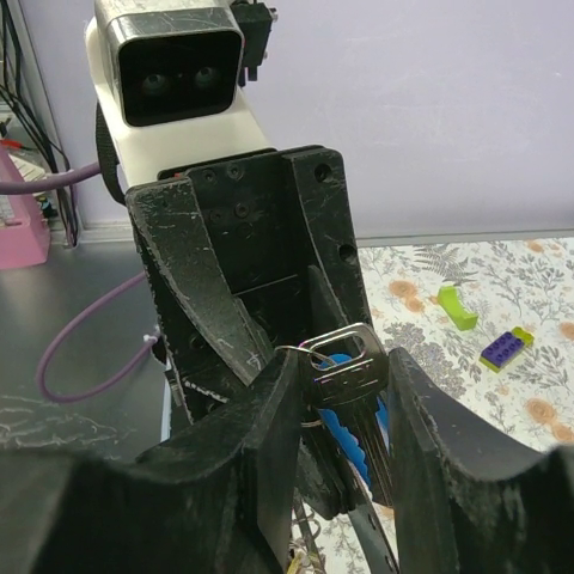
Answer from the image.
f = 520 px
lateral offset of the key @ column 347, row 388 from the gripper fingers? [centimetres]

0.1 right

